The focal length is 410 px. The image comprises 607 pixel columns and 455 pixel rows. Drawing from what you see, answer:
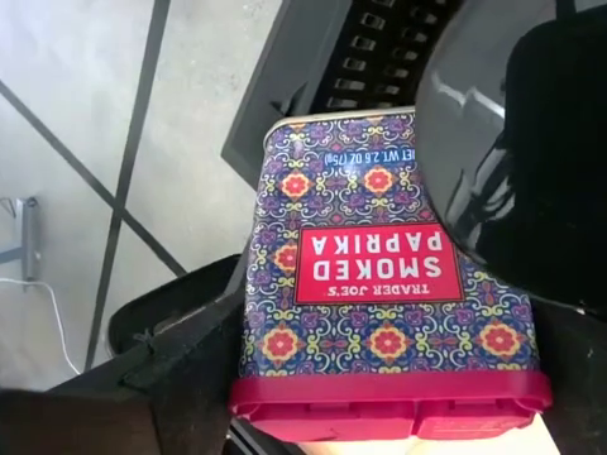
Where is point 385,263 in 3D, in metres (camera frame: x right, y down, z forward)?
(0.018, 0.008, 0.091)

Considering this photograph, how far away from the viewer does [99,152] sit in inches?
72.56

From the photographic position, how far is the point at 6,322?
3260 millimetres

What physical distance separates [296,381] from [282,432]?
22 mm

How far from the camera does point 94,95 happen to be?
1735 millimetres

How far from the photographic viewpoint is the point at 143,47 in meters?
1.477

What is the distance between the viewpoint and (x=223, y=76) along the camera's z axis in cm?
130.3

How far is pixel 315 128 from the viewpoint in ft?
0.370

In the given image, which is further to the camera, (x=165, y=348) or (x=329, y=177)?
(x=329, y=177)

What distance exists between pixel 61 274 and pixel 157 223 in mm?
1100

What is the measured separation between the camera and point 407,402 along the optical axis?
81mm

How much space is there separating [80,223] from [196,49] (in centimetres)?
124.4

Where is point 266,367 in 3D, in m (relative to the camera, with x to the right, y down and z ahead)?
(-0.008, 0.029, 0.085)

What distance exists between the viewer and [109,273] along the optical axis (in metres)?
2.134

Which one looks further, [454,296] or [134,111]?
[134,111]

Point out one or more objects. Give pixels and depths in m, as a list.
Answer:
- smoked paprika tin (392,272): 0.090 m

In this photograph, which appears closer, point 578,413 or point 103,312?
point 578,413

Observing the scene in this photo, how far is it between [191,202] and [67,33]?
0.859m
